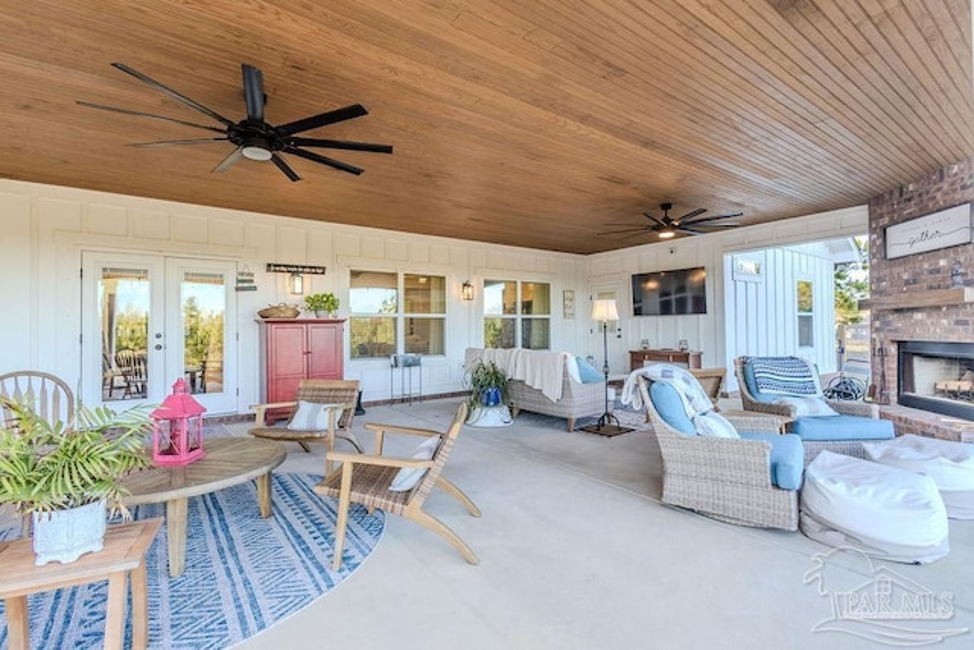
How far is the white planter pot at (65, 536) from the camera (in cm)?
148.3
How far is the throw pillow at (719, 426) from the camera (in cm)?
312.3
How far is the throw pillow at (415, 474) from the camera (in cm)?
253.1
